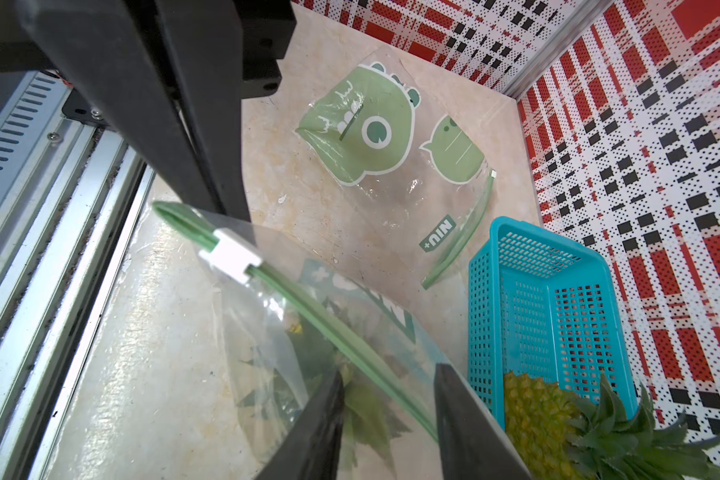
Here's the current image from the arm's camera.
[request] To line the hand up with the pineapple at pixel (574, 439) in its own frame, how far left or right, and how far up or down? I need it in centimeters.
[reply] right 19.0, down 20.7
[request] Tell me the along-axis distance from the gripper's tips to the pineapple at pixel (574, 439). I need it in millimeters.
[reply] 98
